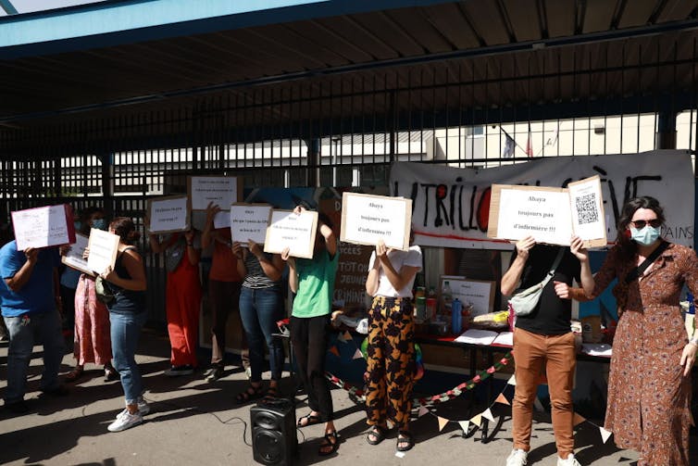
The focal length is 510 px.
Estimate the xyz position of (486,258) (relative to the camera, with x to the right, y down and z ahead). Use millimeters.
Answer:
(1516, 276, 5641)

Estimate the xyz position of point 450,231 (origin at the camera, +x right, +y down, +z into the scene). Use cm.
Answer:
(113, -2, 571)

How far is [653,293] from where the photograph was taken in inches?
136

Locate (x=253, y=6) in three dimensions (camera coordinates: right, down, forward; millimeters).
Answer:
(-793, -1878, 4234)

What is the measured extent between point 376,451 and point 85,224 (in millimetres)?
4543

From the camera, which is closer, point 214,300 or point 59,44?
point 59,44

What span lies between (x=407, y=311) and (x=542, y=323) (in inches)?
42.2

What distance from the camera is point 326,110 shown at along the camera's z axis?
29.5 ft

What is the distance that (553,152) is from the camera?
19984mm

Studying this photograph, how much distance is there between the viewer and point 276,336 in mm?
5211

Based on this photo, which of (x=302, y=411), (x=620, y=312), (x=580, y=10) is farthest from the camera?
(x=302, y=411)

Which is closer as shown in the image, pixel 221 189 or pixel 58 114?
pixel 221 189

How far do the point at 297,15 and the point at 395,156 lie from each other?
287 cm

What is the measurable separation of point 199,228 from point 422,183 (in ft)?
9.45

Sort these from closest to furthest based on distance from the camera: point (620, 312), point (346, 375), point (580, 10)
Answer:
point (620, 312) < point (580, 10) < point (346, 375)

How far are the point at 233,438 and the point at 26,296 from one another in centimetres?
260

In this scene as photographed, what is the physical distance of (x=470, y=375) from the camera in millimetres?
5062

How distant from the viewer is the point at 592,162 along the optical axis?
5.12 metres

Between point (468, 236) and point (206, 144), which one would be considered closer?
point (468, 236)

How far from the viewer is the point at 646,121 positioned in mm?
17641

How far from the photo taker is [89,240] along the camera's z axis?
5129mm

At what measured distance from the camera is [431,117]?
8.98m

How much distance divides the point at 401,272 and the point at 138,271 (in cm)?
253
